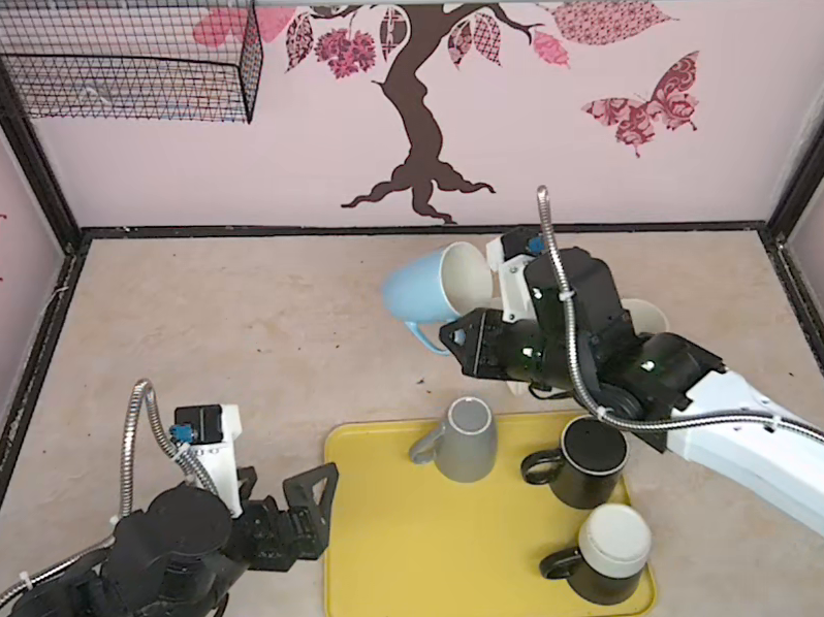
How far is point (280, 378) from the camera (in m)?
1.07
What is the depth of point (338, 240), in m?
1.22
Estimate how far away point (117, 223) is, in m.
1.27
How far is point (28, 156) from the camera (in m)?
1.10
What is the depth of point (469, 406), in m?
0.90
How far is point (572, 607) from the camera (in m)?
0.85
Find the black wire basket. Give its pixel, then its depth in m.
(77, 30), 0.961 m
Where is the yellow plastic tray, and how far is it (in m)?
(410, 544), 0.913 m
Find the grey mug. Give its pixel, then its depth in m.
(462, 447), 0.925 m
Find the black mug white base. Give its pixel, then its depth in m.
(613, 548), 0.792 m
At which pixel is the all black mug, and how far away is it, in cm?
(585, 469), 85.7 cm
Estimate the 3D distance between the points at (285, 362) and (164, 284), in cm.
23.7
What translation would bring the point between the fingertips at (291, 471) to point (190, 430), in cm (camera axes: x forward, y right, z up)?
-11.1, -6.4, 5.7
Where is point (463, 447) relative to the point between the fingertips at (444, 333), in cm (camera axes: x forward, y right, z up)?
13.1, 3.2, -14.6
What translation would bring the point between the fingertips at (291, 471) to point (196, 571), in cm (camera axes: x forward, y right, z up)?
-20.9, -3.3, -1.8
